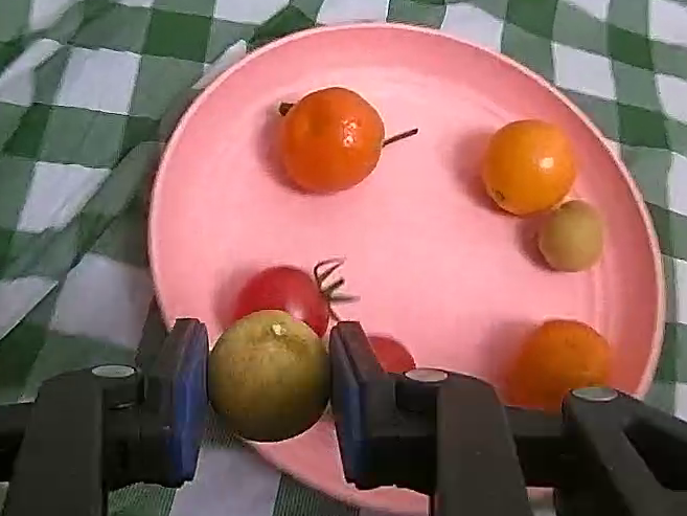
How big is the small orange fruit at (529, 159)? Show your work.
Physical size ≈ 3.7 cm
Endpoints: (529, 120), (529, 214)
Apparent size = 214 − 120 = 94 px
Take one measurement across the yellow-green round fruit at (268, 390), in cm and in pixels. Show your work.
Physical size ≈ 2.2 cm
Endpoints: (268, 311), (268, 441)
Apparent size = 441 − 311 = 130 px
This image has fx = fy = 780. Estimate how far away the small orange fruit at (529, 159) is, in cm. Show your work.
Distance from the camera = focal length × physical size / apparent size = 780 × 3.7 / 94 = 30.7 cm
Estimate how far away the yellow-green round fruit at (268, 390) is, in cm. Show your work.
Distance from the camera = focal length × physical size / apparent size = 780 × 2.2 / 130 = 13.2 cm
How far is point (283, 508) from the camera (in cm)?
24.0
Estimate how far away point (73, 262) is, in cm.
27.2
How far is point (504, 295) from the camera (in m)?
0.292
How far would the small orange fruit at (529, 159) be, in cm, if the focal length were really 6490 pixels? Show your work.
Distance from the camera = focal length × physical size / apparent size = 6490 × 3.7 / 94 = 255.5 cm
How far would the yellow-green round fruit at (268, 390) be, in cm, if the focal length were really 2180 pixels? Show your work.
Distance from the camera = focal length × physical size / apparent size = 2180 × 2.2 / 130 = 36.9 cm
